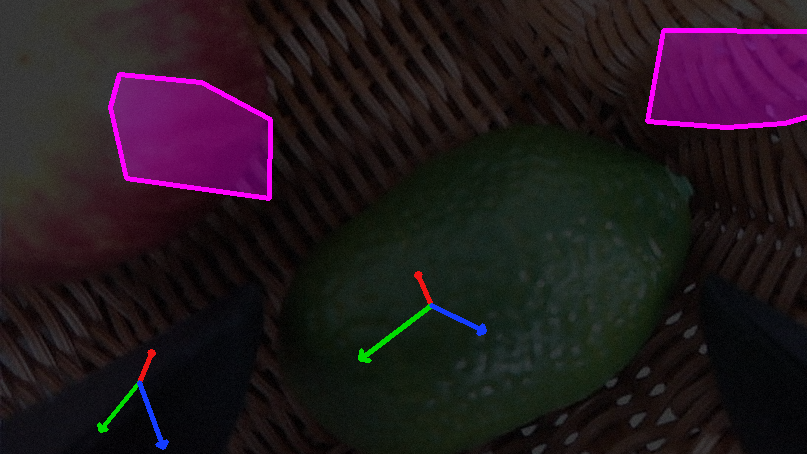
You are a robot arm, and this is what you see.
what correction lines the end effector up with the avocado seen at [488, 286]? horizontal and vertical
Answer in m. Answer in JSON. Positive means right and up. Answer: {"right_m": 0.000, "up_m": 0.006}
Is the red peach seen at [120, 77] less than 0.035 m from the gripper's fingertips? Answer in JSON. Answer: {"answer": false}
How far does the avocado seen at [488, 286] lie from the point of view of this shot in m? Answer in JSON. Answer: {"answer_m": 0.115}
